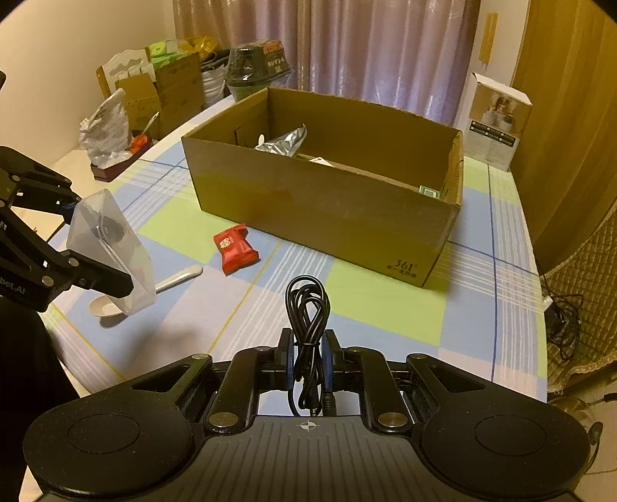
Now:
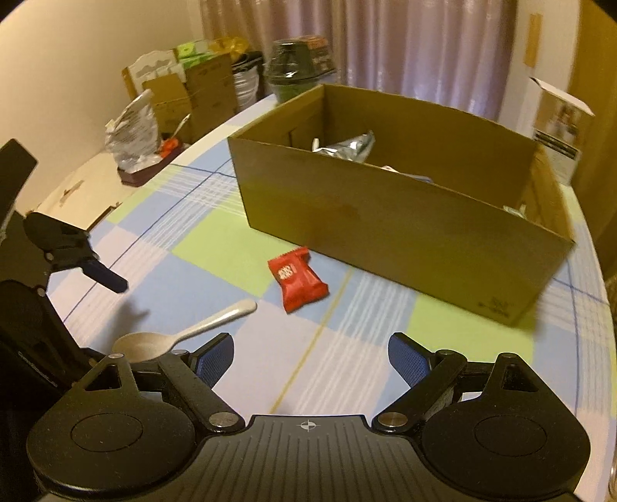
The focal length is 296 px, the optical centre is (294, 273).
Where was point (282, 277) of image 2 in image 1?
[222, 246]
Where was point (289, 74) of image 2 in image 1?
[245, 77]
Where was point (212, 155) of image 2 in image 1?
[174, 151]
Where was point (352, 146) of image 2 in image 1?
[287, 139]
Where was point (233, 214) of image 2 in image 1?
[189, 200]
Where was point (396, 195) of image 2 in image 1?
[304, 177]
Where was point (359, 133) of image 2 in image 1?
[295, 127]
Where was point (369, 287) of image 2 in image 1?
[293, 254]
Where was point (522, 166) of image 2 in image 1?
[442, 151]
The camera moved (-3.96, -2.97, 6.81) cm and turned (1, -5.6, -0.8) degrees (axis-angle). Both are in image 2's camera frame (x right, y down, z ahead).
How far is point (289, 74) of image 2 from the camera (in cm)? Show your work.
Match in image 1: (245, 77)
Lens distortion: too large to triangulate
Depth ≈ 49.1 cm
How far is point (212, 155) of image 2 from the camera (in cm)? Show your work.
Match in image 1: (174, 151)
Lens distortion: too large to triangulate
Depth ≈ 48.6 cm
